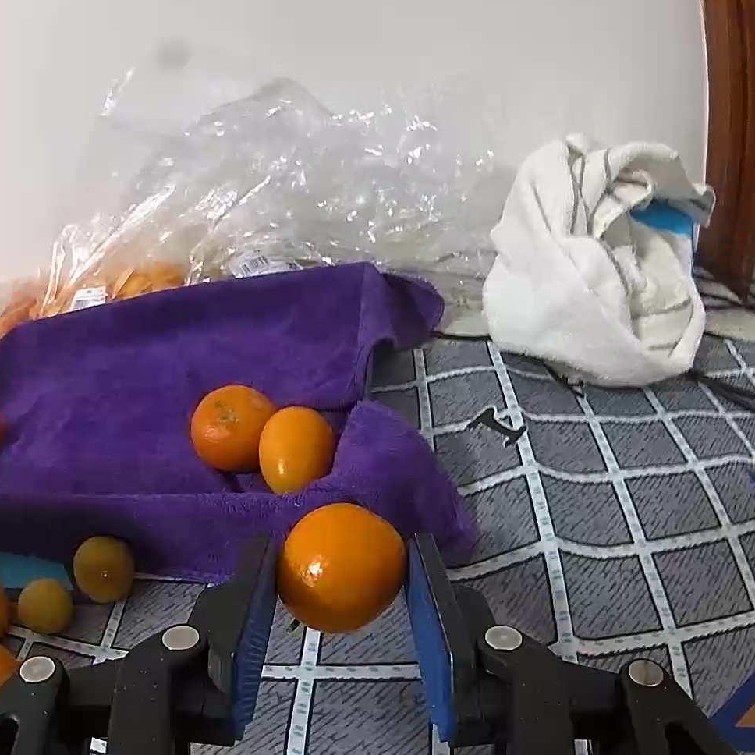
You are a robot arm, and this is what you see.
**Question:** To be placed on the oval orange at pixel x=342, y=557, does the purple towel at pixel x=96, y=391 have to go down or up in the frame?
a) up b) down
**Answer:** b

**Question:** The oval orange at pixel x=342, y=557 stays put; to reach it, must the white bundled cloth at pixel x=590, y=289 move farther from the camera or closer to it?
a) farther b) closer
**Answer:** b

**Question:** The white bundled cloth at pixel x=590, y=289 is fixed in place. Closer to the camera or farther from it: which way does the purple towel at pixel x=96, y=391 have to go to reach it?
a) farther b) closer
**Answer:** b

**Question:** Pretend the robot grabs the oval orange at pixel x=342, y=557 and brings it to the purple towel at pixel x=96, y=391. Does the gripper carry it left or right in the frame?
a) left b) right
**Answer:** a

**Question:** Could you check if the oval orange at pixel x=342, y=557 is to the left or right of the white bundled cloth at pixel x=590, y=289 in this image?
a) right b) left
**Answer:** b

